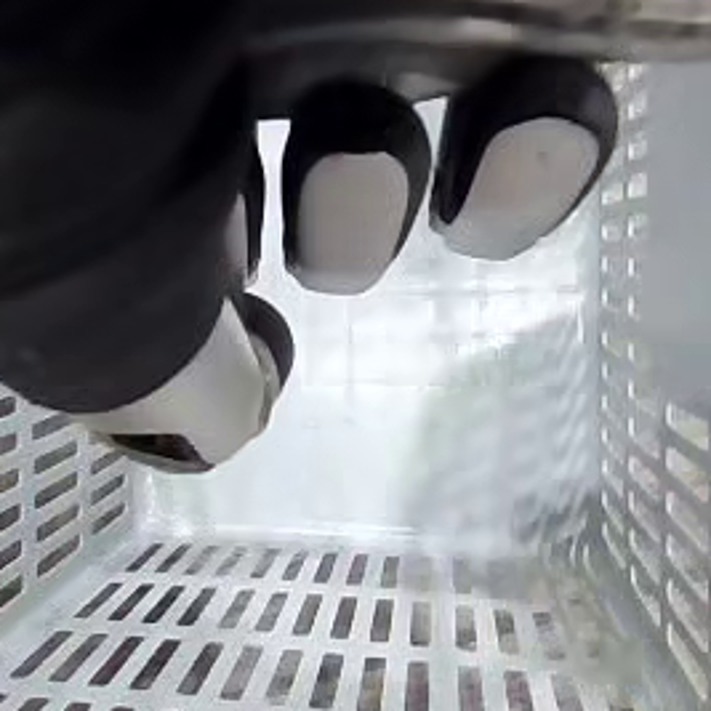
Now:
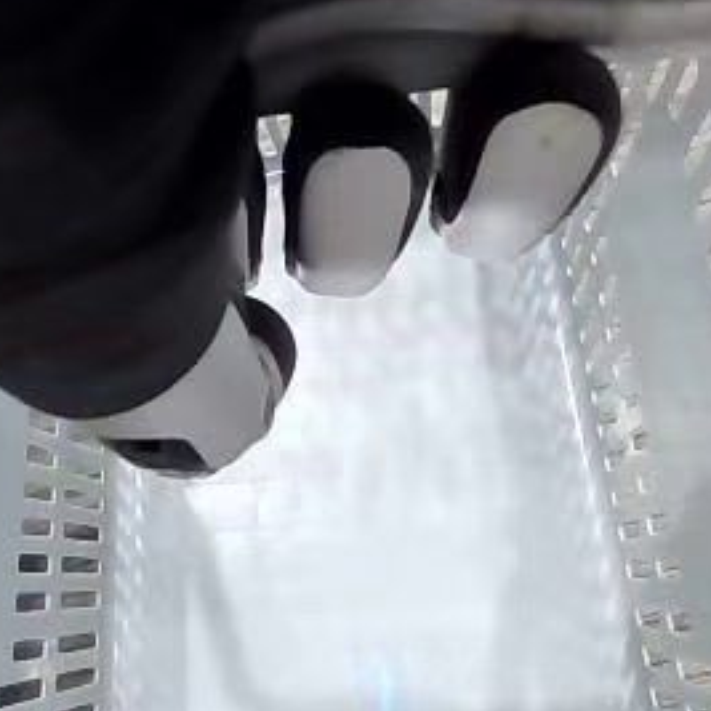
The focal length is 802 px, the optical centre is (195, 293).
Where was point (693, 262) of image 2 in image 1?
hidden
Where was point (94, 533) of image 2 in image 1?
hidden
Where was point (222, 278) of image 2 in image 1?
on the gripper
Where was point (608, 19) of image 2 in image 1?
on the gripper
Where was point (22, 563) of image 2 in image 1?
hidden
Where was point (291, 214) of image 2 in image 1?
on the gripper
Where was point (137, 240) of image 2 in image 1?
on the gripper
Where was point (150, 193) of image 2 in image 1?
on the gripper
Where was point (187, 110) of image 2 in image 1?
on the gripper
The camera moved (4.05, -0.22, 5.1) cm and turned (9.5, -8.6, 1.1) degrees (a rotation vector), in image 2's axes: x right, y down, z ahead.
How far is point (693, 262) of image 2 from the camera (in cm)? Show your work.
In image 1: hidden, so can't triangulate
Depth by eye ~ 18.1 cm
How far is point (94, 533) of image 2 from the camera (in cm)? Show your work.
In image 1: hidden, so can't triangulate
Depth by eye ~ 33.8 cm
